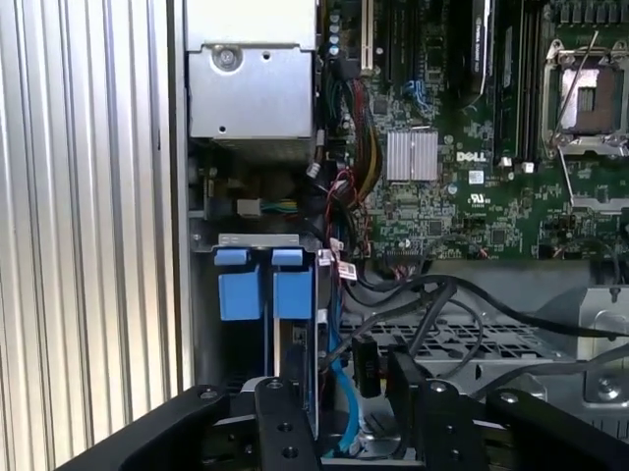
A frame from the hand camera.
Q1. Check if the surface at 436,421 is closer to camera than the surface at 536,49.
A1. yep

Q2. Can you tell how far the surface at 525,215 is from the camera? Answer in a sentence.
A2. The surface at 525,215 is at a depth of 34.9 cm.

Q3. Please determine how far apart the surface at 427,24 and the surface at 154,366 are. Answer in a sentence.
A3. In the real scene, the surface at 427,24 and the surface at 154,366 are separated by 39.9 cm, point to point.

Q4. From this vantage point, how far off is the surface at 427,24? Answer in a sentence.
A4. From where the picture was taken, the surface at 427,24 is about 32.9 cm away.

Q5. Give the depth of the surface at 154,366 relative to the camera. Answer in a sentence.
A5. In this image, the depth of the surface at 154,366 is roughly 37.3 cm.

